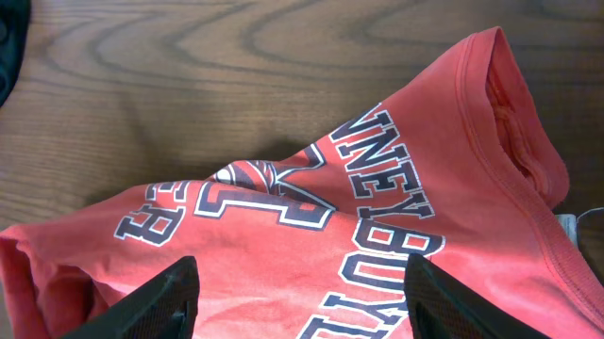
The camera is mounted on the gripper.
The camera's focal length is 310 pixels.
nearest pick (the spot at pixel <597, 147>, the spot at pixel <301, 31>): spot at pixel <597, 147>
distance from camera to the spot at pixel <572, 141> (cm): 21.0
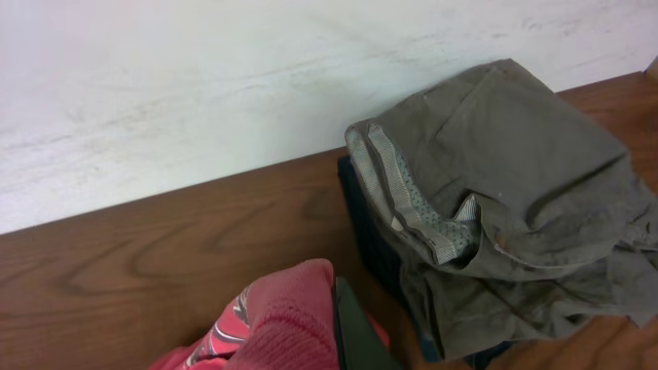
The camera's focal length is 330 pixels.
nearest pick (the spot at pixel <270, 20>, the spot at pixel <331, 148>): spot at pixel <270, 20>
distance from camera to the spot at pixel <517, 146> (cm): 34.1
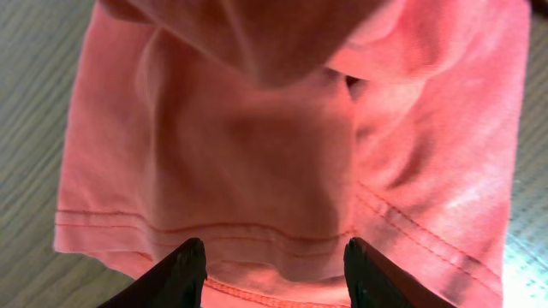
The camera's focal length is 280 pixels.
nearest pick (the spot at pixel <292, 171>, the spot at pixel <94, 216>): spot at pixel <292, 171>
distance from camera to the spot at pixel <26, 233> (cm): 15.1
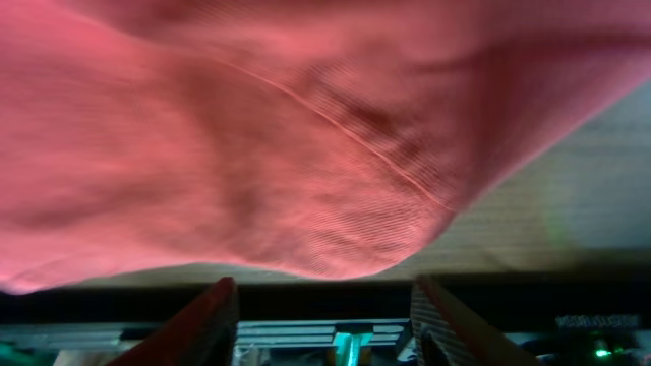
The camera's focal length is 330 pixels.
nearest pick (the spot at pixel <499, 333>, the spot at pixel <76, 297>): spot at pixel <499, 333>
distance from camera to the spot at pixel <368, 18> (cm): 7.1
